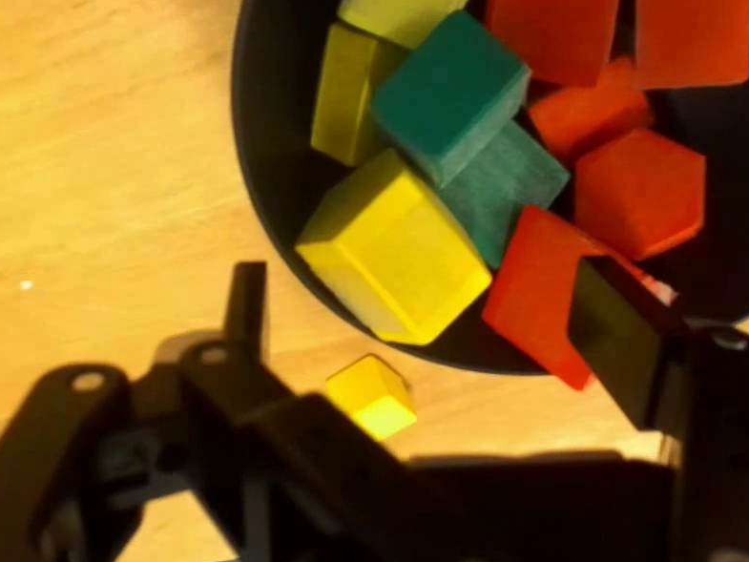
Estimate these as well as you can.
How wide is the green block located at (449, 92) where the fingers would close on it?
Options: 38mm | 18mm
38mm
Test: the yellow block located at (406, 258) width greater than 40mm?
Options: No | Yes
Yes
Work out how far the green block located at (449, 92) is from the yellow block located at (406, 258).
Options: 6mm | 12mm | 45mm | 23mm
45mm
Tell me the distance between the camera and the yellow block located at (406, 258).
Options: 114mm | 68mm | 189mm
189mm
